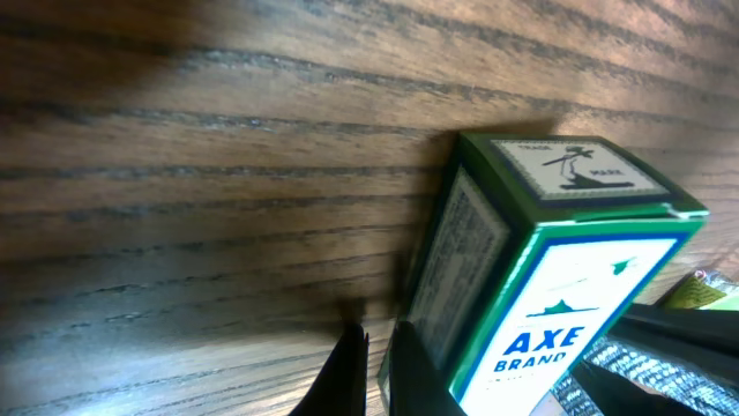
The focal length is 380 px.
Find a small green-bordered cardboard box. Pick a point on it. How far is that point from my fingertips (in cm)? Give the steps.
Where the fingertips would meet: at (366, 341), depth: about 9.5 cm
Small green-bordered cardboard box: at (562, 221), depth: about 5.0 cm
Forward = object depth - fingertip depth = 5.0 - 9.5 = -4.5 cm
Right of the fingertips: about 2.7 cm
Down from the fingertips: about -3.2 cm
Straight-line distance = sqrt(forward^2 + right^2 + down^2) = sqrt((-4.5)^2 + 2.7^2 + (-3.2)^2) = 6.1 cm
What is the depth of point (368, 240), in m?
0.074
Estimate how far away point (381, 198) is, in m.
0.068
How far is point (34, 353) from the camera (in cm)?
5.3
